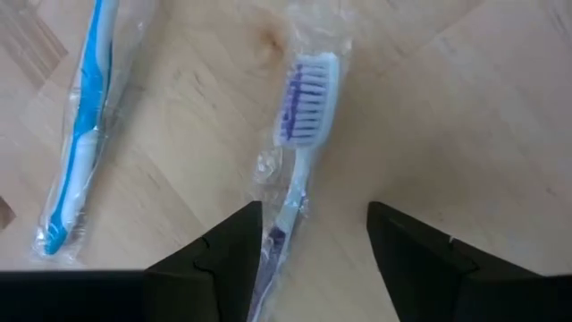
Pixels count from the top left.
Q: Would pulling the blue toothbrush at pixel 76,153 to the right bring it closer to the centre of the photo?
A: Yes.
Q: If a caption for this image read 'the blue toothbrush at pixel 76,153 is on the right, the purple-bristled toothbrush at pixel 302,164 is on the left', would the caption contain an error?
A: Yes.
